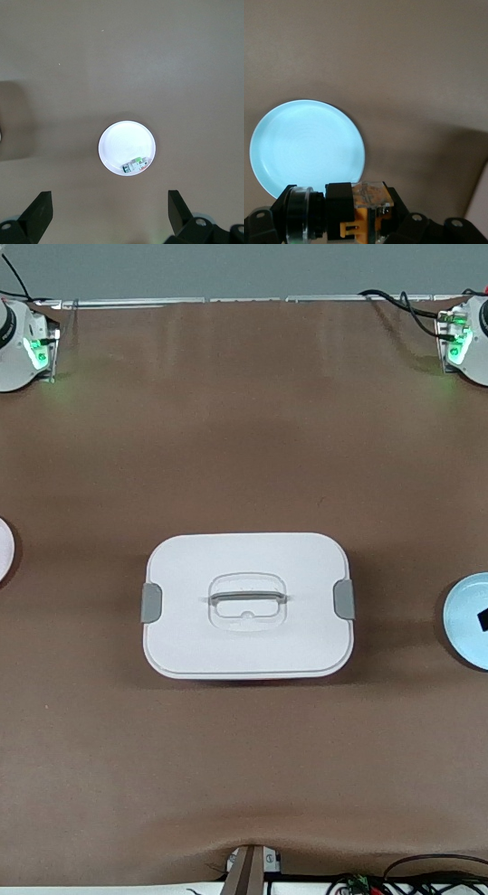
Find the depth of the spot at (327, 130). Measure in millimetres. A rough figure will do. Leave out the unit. 326
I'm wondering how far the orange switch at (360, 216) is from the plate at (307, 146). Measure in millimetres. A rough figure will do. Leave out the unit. 232
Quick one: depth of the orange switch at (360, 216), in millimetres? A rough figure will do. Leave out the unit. 118
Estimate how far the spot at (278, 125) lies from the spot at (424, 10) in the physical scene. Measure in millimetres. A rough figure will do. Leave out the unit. 289
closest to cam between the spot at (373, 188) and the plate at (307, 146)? spot at (373, 188)
